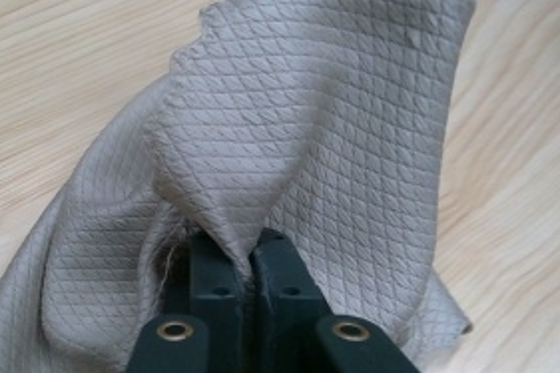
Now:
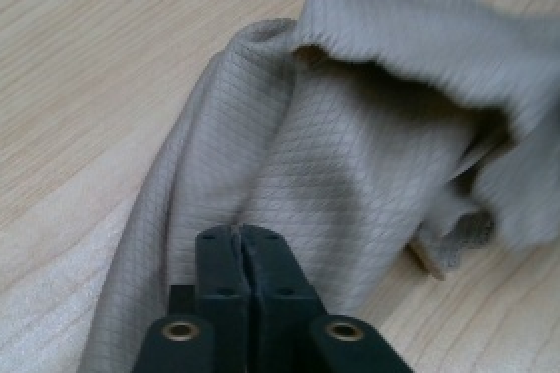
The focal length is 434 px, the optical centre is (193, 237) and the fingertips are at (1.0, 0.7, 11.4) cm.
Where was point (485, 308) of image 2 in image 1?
[534, 314]
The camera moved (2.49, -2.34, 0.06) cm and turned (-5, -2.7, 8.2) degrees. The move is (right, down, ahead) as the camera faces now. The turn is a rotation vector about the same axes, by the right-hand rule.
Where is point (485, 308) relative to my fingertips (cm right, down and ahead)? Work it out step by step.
Match in image 1: (534, 314)
Lens distortion: small
With the camera's turn undone = (534, 314) rotated by (5, 2.7, -8.2) degrees = (571, 226)
Shift in x = 571 - 485 = 86 px
Pixels from centre = 571 - 193 = 378 px
Depth = (focal length × move right - pixels from centre × move ahead) / shift = (434 × 2.49 - 378 × 0.06) / 86 = (1080.66 - 22.68) / 86 = 1057.98 / 86 = 12.3 cm
Right of the camera = (x - centre x) × depth / focal length = (485 - 193) × 12.3 / 434 = 8.3 cm
Down from the camera = (y - centre y) × depth / focal length = (308 - 237) × 12.3 / 434 = 2.0 cm
Offset = (right, down, depth) - fingertips = (8.3, 2.0, 12.3) - (1.0, 0.7, 11.4) = (7.3, 1.3, 0.9) cm
Is that point where the fingertips would close? no
